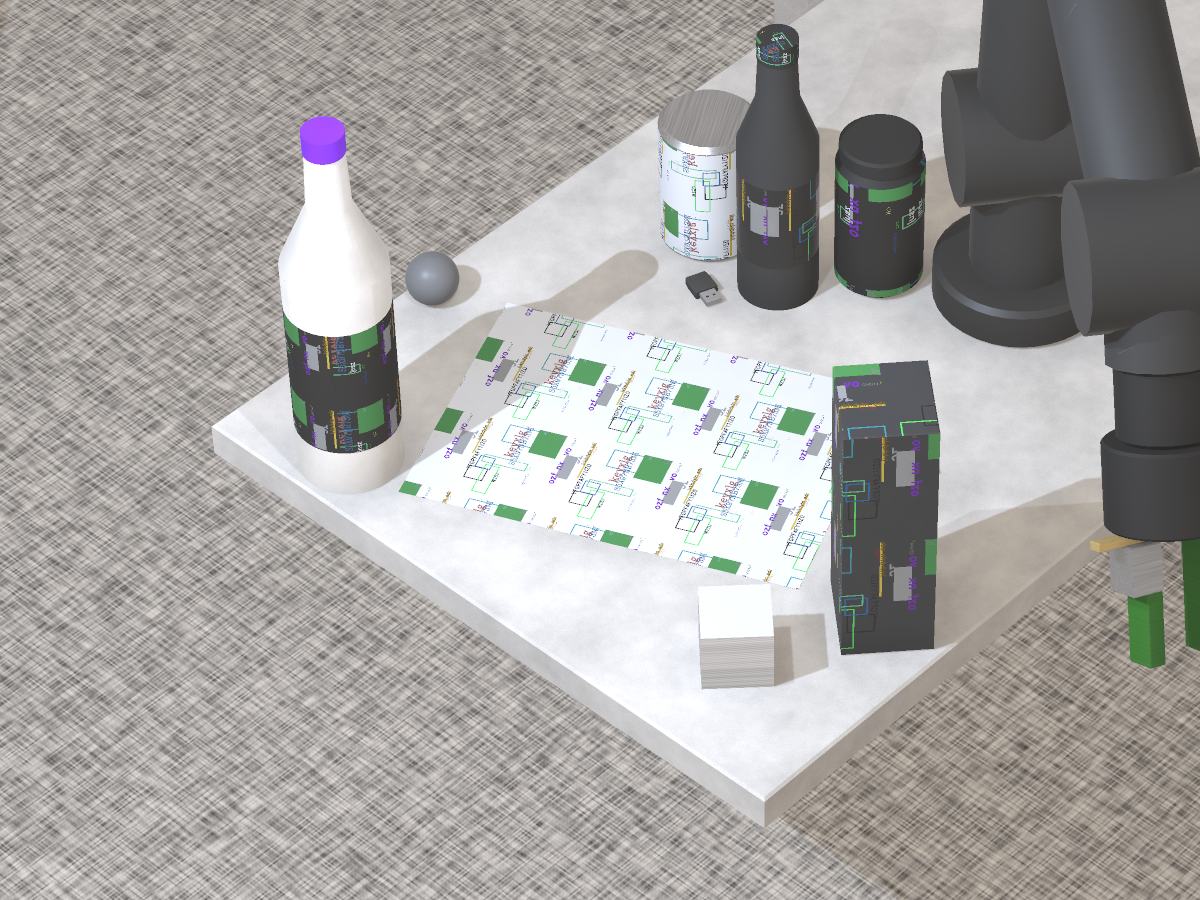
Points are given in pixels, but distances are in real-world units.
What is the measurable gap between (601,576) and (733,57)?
1.762 m

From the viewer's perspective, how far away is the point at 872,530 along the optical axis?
10.202 ft

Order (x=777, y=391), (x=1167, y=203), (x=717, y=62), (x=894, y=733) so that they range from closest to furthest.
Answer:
1. (x=1167, y=203)
2. (x=777, y=391)
3. (x=894, y=733)
4. (x=717, y=62)

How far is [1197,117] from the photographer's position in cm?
358.9

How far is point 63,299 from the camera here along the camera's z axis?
468.9 centimetres

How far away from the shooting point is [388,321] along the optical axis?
3.235m

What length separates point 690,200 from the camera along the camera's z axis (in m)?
3.442

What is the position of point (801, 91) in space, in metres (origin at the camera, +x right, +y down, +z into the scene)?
(0.155, -0.276, 3.624)

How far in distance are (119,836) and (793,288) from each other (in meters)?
1.039

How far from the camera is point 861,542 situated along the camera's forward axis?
3116 millimetres

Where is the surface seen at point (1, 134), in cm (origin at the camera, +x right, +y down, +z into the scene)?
(-61.9, -32.6, 487.7)

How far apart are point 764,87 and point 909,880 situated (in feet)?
3.346

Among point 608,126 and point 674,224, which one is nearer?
point 674,224

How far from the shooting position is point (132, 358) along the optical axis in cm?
462.4

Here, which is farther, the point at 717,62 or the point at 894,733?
the point at 717,62

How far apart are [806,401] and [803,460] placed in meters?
0.061

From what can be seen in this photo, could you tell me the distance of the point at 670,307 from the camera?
3.449 metres
